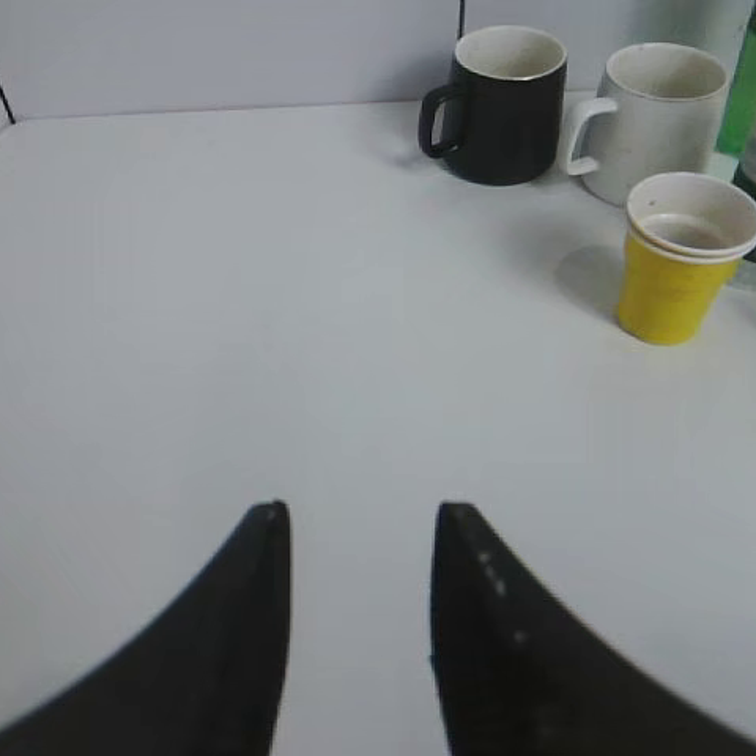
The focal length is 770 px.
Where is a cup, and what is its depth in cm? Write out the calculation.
Pixel: (654, 114)
Endpoints: (615, 204), (669, 44)
Span in pixels = √((669 − 615)² + (204 − 44)²) = 169 px
Real span ≈ 12.0 cm
Depth = focal length × real span / span in pixels = 770 × 12.0 / 169 = 54.7 cm
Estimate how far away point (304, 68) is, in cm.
66.2
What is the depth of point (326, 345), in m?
0.476
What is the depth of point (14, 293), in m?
0.518
